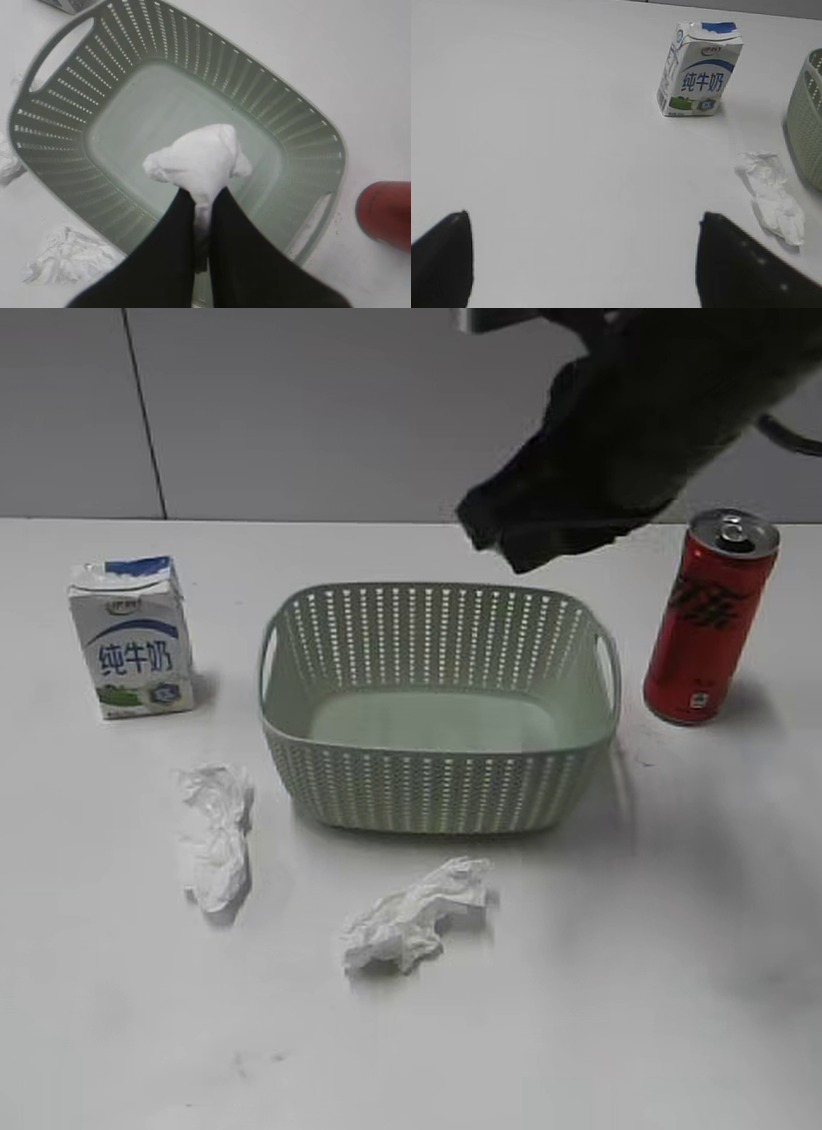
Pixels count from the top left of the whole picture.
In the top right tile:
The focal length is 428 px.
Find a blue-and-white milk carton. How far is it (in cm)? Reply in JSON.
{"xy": [698, 70], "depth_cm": 47.3}
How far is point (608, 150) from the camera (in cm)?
47.6
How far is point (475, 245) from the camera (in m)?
0.38
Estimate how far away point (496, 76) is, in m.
0.55
